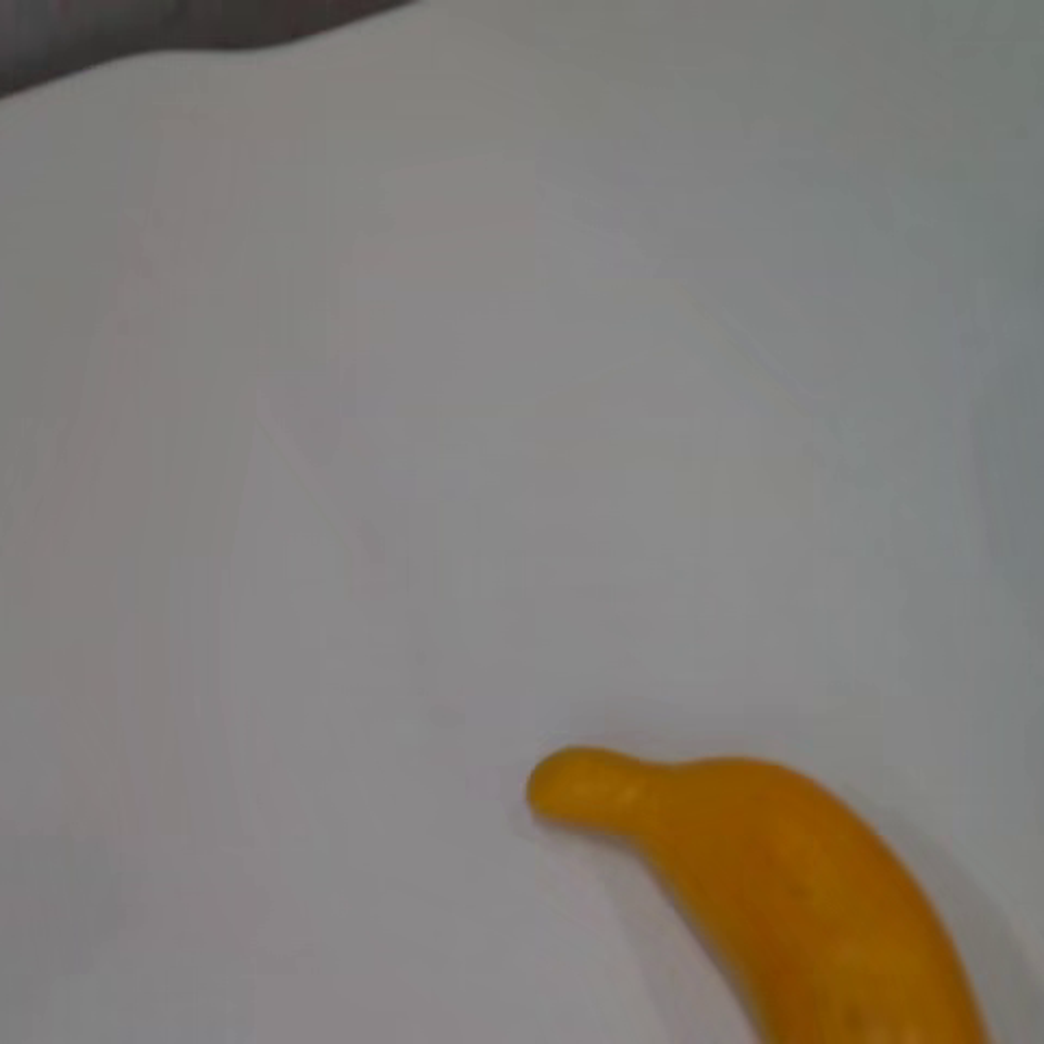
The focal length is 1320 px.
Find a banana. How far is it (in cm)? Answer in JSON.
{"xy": [836, 951], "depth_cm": 22.2}
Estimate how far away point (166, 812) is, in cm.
28.5
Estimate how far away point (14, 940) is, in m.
0.272
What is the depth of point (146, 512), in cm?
33.7
